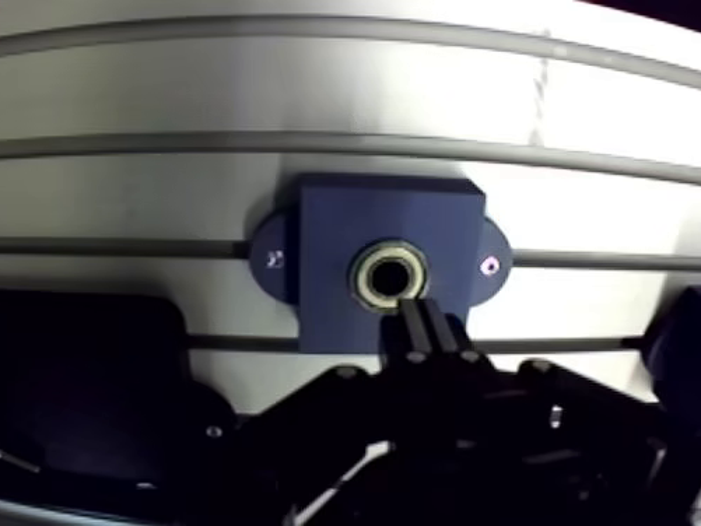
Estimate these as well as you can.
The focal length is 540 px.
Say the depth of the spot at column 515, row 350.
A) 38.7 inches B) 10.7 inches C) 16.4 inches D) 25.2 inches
B) 10.7 inches
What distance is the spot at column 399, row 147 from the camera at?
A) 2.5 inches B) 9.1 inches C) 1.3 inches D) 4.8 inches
B) 9.1 inches
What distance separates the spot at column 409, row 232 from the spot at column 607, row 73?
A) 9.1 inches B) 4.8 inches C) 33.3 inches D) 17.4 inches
B) 4.8 inches
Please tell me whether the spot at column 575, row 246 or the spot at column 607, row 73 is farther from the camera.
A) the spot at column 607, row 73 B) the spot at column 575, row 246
B) the spot at column 575, row 246
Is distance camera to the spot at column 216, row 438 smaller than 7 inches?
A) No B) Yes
A) No
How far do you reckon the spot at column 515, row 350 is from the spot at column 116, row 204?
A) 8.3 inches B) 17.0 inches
A) 8.3 inches
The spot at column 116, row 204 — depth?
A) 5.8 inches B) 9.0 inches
B) 9.0 inches
